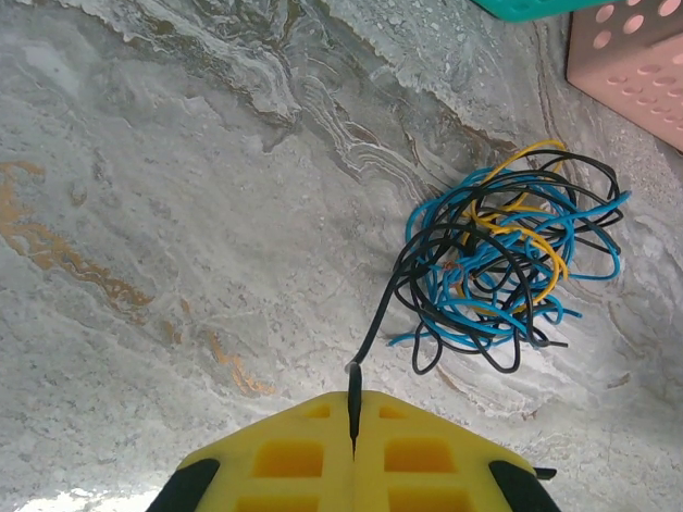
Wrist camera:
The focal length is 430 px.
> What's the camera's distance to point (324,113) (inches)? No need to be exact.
7
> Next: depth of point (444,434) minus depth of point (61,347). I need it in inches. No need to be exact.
-2
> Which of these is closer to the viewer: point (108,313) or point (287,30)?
point (108,313)
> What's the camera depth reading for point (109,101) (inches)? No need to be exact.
5
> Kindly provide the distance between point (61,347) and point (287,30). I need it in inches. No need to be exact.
5
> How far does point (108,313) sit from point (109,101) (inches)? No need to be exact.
3
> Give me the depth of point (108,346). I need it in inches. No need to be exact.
5
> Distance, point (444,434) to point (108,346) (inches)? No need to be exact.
4
